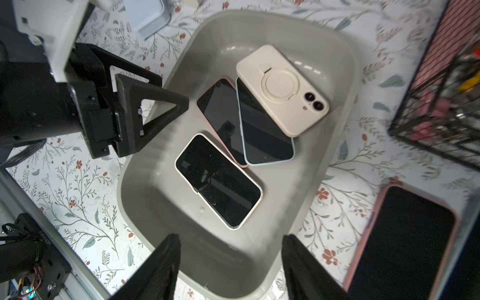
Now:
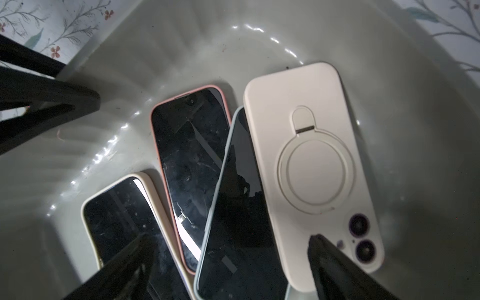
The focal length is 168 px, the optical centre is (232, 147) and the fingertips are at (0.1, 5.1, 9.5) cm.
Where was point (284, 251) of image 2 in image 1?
[280, 121]
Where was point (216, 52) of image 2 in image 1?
[217, 65]
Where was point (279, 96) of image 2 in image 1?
[251, 63]
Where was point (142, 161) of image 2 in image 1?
[199, 128]
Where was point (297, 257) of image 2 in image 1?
[287, 120]
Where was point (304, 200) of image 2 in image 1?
[279, 96]
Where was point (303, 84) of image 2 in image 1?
[260, 55]
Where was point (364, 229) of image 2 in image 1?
[313, 97]
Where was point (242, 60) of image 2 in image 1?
[230, 63]
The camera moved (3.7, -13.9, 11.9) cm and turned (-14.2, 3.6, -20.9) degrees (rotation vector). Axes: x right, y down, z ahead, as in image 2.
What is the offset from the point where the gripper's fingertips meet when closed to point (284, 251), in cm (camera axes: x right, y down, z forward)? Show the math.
Match in image 1: (280, 121)
Lens distortion: small
With the camera's turn undone = (280, 121) rotated by (14.2, -3.6, 20.9) degrees = (285, 96)
Disparity in y = 96 - 251 = -155 px
Pixels from centre = 96 - 147 = -51 px
Depth = (focal length * move down - pixels from centre * move ahead) / disparity = (168 * (-13.9) - (-51) * 11.9) / (-155) = (-2335.2 - (-606.9)) / (-155) = -1728.3 / (-155) = 11.2 cm
Right of the camera ~ 3.4 cm
Down from the camera ~ 6.5 cm
From the fingertips = (right, down, depth) - fingertips = (3.4, 6.5, 11.2) - (0.1, 5.1, 9.5) = (3.3, 1.4, 1.7) cm
Would the fingertips close on that exact spot? no
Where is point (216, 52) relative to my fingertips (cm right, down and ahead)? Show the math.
Match in image 1: (217, 65)
Lens distortion: small, but non-square pixels can throw off triangulation
Depth by eye ~ 16.2 cm
Right of the camera ~ -1.6 cm
Down from the camera ~ -8.5 cm
From the fingertips = (right, down, depth) - fingertips = (-1.6, -8.5, 16.2) - (0.1, 5.1, 9.5) = (-1.7, -13.6, 6.7) cm
Would the fingertips close on that exact spot? no
